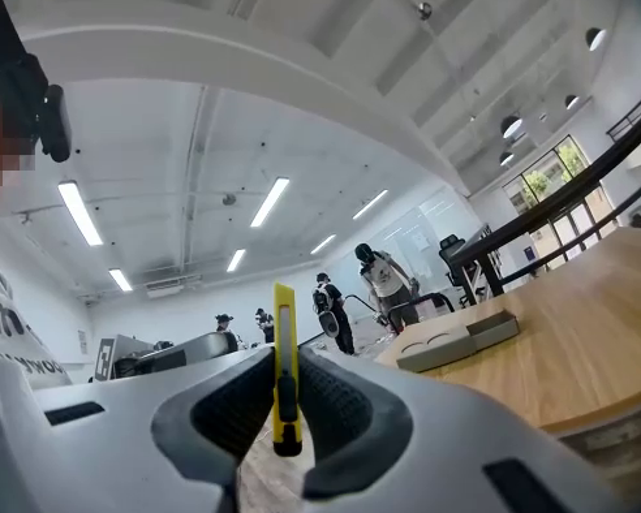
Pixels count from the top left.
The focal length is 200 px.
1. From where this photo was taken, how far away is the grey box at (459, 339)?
0.52 meters
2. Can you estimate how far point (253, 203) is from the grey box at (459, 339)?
4.18 meters
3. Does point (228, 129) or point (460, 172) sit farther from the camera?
Point (460, 172)
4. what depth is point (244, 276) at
5.59 meters
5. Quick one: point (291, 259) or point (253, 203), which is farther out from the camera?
Point (291, 259)
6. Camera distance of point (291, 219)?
5.38 meters
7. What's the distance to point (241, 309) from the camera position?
5.30 meters
